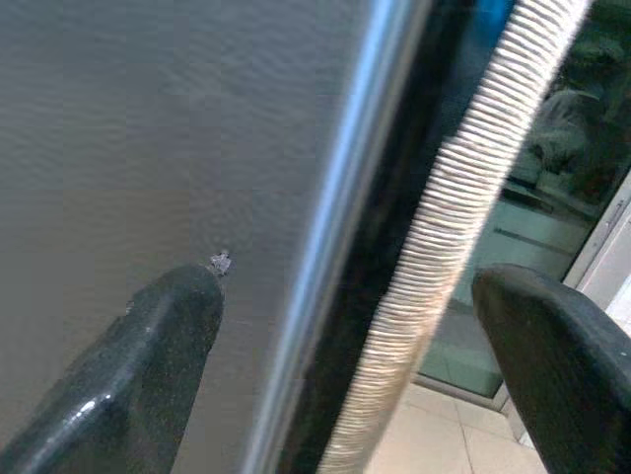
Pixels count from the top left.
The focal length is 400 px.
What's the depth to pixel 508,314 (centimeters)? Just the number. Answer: 8.6
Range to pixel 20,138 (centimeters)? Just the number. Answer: 11.6
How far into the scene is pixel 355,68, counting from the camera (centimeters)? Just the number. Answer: 9.4
